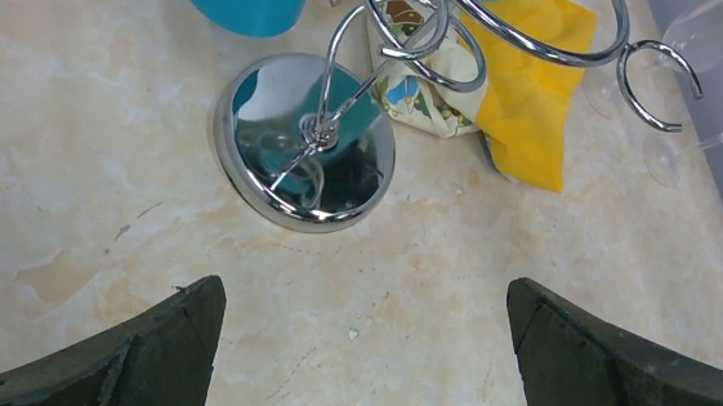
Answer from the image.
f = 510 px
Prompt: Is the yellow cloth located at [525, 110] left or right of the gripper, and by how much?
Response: right 14.3 centimetres

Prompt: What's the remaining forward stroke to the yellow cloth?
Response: 29.5 centimetres

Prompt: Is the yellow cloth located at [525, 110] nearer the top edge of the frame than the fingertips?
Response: yes

